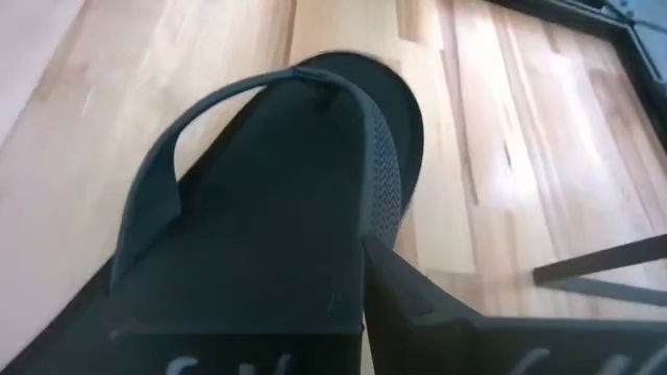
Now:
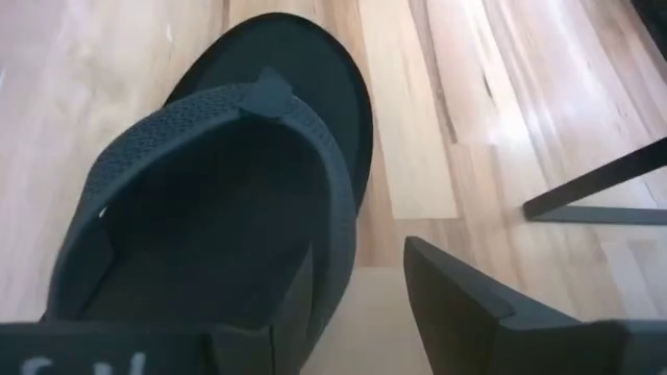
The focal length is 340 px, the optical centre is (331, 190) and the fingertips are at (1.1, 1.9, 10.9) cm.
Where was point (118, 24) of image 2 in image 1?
[193, 59]
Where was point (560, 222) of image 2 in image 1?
[565, 290]
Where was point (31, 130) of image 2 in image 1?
[110, 146]
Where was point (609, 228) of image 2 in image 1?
[609, 302]
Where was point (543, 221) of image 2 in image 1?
[550, 287]
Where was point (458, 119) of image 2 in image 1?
[480, 183]
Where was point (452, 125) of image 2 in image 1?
[475, 188]
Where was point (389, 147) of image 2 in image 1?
[419, 202]
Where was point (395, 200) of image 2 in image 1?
[421, 251]
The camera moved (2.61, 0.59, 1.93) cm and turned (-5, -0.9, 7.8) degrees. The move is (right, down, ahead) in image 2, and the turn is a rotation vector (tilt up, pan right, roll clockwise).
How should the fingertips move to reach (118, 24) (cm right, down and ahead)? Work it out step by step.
Same point in image 1: (193, 59)
Lens distortion: small
Corrected for the turn = (193, 59) rotated by (5, 0.9, -7.8) degrees = (175, 45)
Disparity in x = 175 - 118 = 57 px
Pixels from centre = 175 - 331 = -156 px
Depth = (focal length · move right - pixels from centre · move ahead) / disparity = (340 · 2.61 - (-156) · 1.93) / 57 = (887.4 - (-301.08)) / 57 = 1188.48 / 57 = 20.9 cm
Right of the camera ≈ -13.3 cm
Down from the camera ≈ -10.4 cm
Offset = (right, down, depth) - fingertips = (-13.3, -10.4, 20.9) - (1.1, 1.9, 10.9) = (-14.4, -12.3, 10.0) cm
Between the fingers? no
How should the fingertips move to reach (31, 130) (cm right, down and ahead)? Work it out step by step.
Same point in image 1: (110, 146)
Lens distortion: small
Corrected for the turn = (110, 146) rotated by (5, 0.9, -7.8) degrees = (109, 146)
Disparity in x = 109 - 31 = 78 px
Pixels from centre = 109 - 331 = -222 px
Depth = (focal length · move right - pixels from centre · move ahead) / disparity = (340 · 2.61 - (-222) · 1.93) / 78 = (887.4 - (-428.46)) / 78 = 1315.86 / 78 = 16.9 cm
Right of the camera ≈ -15.1 cm
Down from the camera ≈ -3.0 cm
Offset = (right, down, depth) - fingertips = (-15.1, -3.0, 16.9) - (1.1, 1.9, 10.9) = (-16.2, -4.9, 6.0) cm
Between the fingers? no
